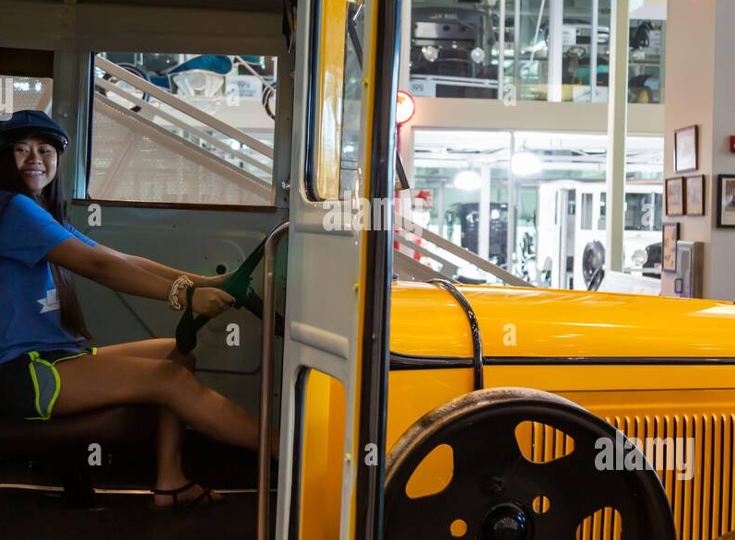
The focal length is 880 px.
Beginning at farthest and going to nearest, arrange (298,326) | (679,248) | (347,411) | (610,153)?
(610,153) → (679,248) → (298,326) → (347,411)

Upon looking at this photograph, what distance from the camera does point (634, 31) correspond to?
48.7 feet

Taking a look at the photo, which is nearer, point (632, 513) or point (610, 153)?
point (632, 513)

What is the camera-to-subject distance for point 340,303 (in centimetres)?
183

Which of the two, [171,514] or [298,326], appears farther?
[171,514]

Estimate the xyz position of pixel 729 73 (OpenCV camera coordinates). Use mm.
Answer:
(3081, -1678, 7474)

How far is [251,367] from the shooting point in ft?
14.6

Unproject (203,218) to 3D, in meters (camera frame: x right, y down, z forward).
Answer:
(-0.88, -0.28, 4.75)

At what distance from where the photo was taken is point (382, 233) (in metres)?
1.67

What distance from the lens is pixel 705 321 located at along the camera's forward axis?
260 centimetres

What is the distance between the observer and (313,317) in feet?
6.56

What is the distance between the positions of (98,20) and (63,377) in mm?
2107

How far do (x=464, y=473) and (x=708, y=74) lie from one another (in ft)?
21.4

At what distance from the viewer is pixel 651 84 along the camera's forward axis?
1437 centimetres

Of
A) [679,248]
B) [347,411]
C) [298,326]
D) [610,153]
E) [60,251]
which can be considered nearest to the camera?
[347,411]

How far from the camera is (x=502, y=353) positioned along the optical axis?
7.71 ft

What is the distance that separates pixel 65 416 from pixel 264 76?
2.00m

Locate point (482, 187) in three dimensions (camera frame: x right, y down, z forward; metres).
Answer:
(1.88, -1.34, 14.33)

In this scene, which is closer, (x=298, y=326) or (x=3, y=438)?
(x=298, y=326)

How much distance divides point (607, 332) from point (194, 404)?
1.59 m

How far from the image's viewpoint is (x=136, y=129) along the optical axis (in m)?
4.88

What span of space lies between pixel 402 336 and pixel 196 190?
2.84 meters

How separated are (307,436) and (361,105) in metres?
0.86
